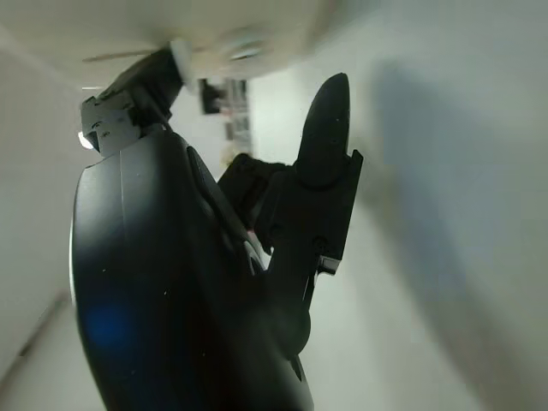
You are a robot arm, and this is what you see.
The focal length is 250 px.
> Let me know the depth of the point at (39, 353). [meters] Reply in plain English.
Estimated at 2.45 m.
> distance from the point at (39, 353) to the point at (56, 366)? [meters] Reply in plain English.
Somewhere around 0.31 m.
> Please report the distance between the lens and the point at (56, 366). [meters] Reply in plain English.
About 2.32 m.
